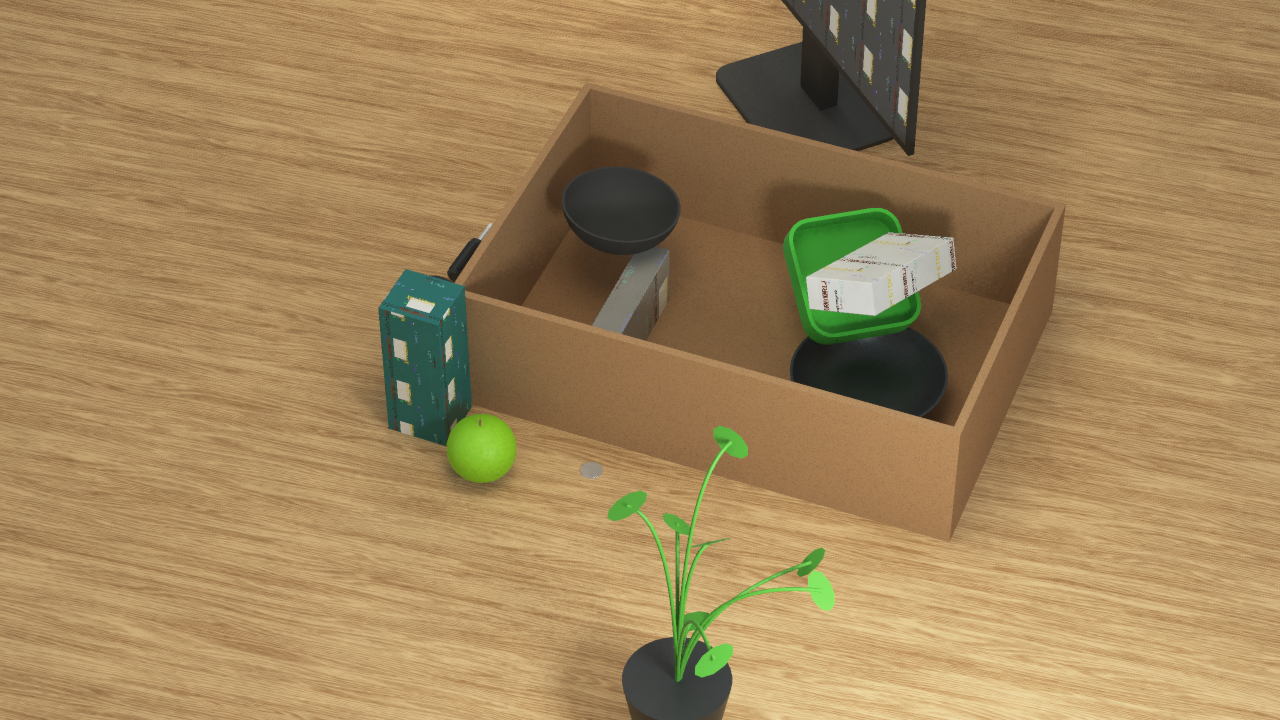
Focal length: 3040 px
the bowl near <620, 209> distance to camera:
11.9 feet
the coin near <591, 470> camera distance:
11.3 feet
the box near <881, 273> distance to camera:
11.1 feet
the screwdriver near <465, 255> depth:
12.0 feet
measured depth of pixel <1157, 452>:
11.3 feet
sensor-to-pixel <670, 364> distance:
11.0 feet
pixel <851, 500> observed depth:
11.1 feet
